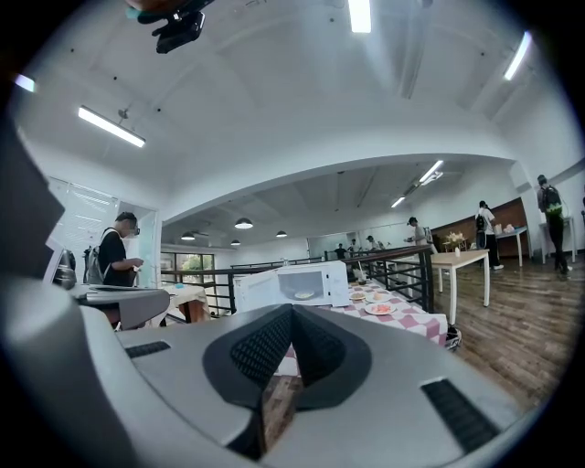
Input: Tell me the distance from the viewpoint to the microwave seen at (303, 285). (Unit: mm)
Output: Approx. 843 millimeters
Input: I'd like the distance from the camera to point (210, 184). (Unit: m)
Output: Approx. 2.135 meters
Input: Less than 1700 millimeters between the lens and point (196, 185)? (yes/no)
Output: No
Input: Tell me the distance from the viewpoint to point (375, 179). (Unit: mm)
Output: Approx. 3317 millimeters
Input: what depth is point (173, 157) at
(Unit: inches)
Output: Approx. 84.2 inches
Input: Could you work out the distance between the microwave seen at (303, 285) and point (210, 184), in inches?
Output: Approx. 90.7 inches
